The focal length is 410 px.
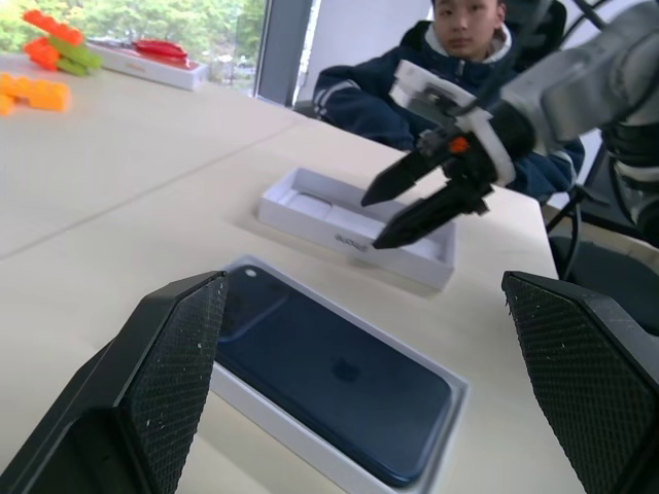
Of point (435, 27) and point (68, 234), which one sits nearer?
point (68, 234)

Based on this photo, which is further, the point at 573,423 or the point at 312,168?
the point at 312,168

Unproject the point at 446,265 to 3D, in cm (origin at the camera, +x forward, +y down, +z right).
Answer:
(33.3, 1.2, 9.6)

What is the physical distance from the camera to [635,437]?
0.060 m

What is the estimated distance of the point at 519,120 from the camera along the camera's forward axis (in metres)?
0.285

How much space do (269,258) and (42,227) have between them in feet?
0.523

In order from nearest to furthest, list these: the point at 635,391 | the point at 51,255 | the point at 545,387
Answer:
the point at 635,391 < the point at 545,387 < the point at 51,255

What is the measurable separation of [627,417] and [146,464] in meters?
0.074

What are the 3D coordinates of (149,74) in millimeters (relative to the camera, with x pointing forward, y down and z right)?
(632, -274, -277)

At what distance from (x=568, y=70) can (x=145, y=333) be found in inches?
12.22

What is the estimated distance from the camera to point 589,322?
0.071 metres

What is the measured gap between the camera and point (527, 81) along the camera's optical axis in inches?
11.29

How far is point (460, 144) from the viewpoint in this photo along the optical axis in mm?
296

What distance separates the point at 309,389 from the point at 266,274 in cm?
9.7

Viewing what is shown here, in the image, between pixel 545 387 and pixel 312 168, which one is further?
pixel 312 168

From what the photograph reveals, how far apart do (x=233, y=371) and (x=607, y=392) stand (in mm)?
175

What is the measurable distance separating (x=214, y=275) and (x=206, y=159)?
375 mm

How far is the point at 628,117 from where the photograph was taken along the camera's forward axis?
28.3 centimetres

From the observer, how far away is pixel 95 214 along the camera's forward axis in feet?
1.017

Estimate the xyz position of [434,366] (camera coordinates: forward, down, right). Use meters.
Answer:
(0.251, 0.072, 0.065)

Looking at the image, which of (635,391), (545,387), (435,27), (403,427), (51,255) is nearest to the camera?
(635,391)

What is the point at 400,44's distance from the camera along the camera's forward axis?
3.451ft

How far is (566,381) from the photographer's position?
0.076m
